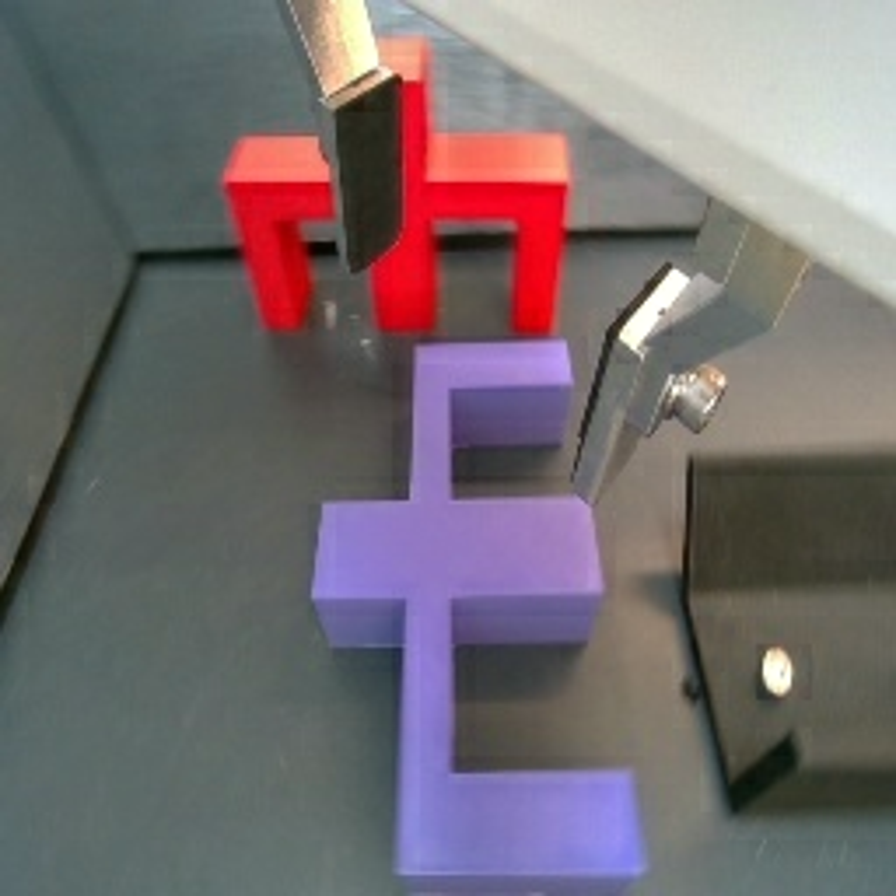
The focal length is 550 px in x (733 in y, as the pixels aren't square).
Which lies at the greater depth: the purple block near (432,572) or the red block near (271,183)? The red block
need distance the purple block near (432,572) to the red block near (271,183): 153 mm
